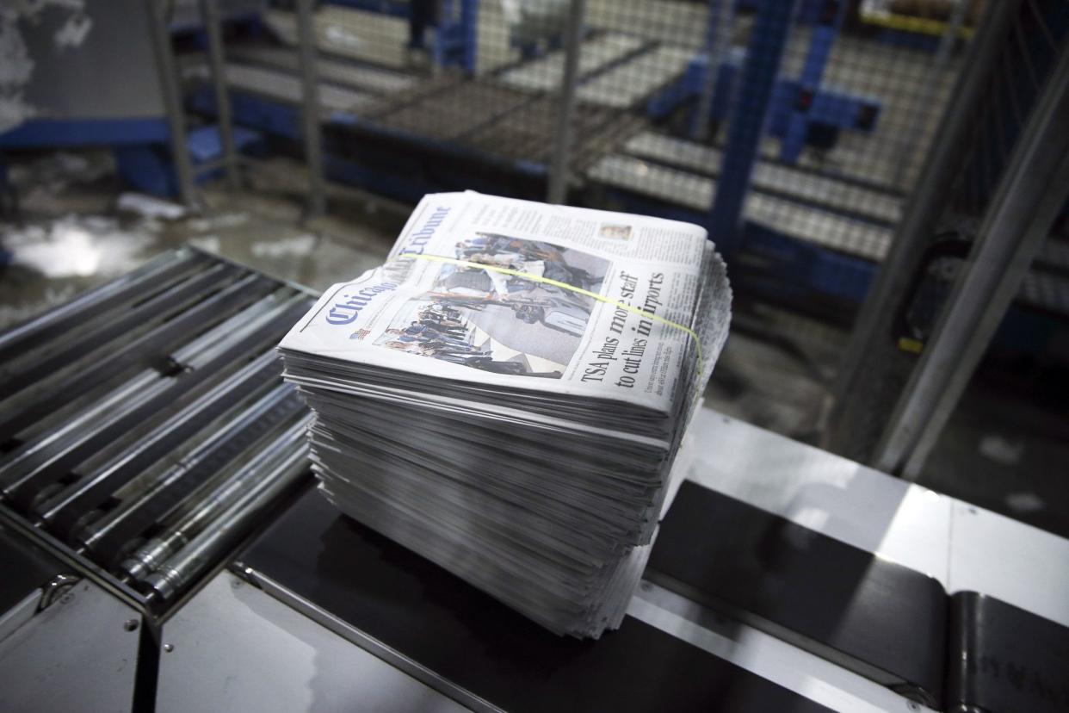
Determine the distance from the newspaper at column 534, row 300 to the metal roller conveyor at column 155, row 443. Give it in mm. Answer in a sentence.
The distance separating the newspaper at column 534, row 300 and the metal roller conveyor at column 155, row 443 is roughly 376 millimetres.

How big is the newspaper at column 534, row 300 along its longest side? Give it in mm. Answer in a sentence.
The overall length of the newspaper at column 534, row 300 works out to 326 millimetres.

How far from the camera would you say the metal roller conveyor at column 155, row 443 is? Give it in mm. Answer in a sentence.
The distance from the camera to the metal roller conveyor at column 155, row 443 comes out to 771 millimetres.

